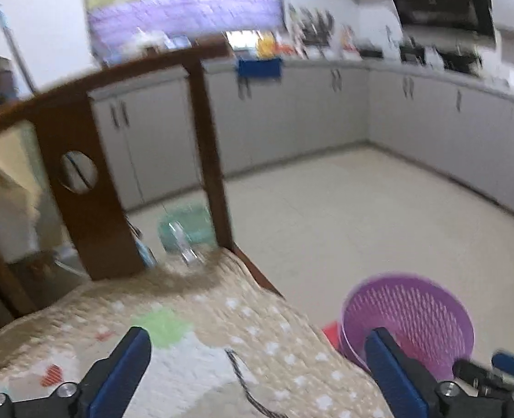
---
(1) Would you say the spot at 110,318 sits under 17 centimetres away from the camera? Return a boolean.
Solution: False
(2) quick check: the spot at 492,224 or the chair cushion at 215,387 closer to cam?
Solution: The chair cushion at 215,387.
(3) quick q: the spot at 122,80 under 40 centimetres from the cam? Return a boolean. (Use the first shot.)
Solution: True
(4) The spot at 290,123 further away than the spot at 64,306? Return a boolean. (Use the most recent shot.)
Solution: True
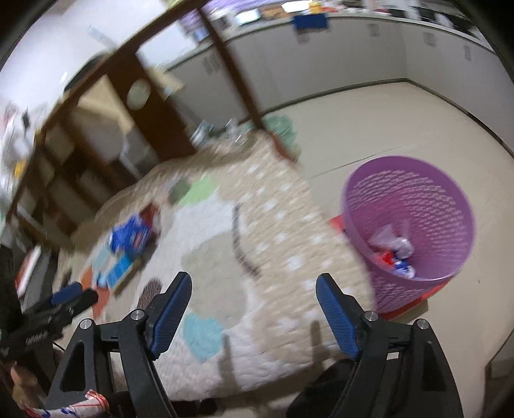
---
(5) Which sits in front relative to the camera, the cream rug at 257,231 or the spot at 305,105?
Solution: The cream rug at 257,231.
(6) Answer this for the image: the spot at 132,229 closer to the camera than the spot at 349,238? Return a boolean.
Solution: False
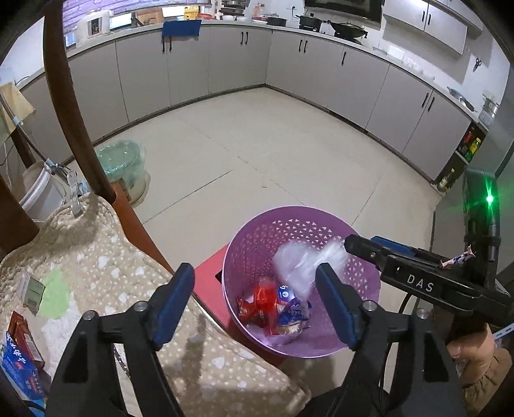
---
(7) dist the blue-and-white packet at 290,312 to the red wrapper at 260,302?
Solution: 6.8 centimetres.
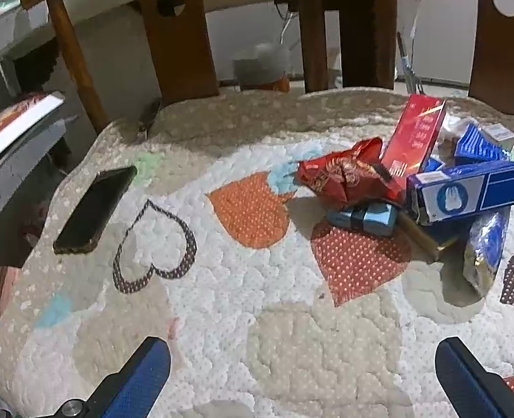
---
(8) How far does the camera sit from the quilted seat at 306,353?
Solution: 20.7 centimetres.
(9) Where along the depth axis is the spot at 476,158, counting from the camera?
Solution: 24.3 centimetres.
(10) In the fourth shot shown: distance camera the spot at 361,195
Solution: 26.4 centimetres.
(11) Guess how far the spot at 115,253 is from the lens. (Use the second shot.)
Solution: 31.5 centimetres.
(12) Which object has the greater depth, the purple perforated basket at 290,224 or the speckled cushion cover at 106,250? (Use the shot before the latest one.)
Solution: The purple perforated basket.
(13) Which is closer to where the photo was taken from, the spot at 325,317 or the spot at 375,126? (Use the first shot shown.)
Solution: The spot at 325,317.
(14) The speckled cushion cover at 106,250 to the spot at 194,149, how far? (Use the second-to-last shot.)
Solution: 96.4 centimetres.
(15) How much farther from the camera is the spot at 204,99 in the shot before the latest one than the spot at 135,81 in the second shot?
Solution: 127.9 centimetres.
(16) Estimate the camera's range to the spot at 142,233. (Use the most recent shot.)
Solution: 34.4 centimetres.
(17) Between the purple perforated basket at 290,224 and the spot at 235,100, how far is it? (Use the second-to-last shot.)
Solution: 166.4 centimetres.
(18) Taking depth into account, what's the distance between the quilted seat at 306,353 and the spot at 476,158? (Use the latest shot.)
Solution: 23.6 centimetres.
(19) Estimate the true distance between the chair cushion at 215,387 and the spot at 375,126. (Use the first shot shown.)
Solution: 236.9 centimetres.
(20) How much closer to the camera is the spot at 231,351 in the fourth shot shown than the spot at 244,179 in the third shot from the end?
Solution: 9.6 centimetres.
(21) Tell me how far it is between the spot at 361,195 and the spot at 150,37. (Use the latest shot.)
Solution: 36.7 centimetres.
